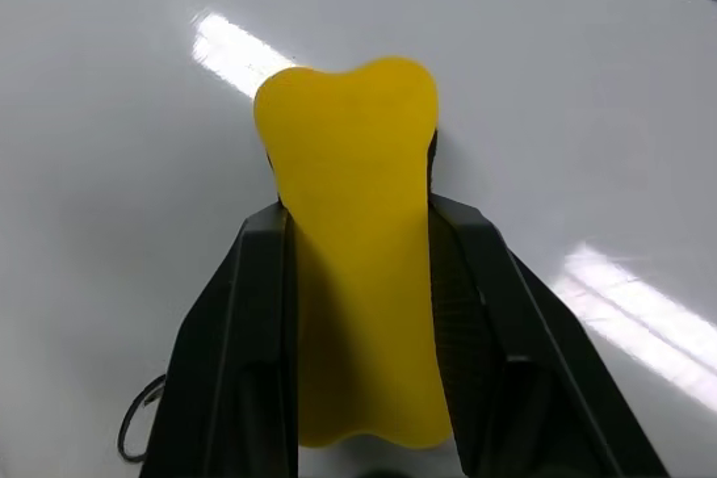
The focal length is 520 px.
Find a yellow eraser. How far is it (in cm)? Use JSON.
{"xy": [352, 145], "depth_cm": 9.6}
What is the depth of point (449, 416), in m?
0.081
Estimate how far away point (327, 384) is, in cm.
9.0
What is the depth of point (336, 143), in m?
0.096
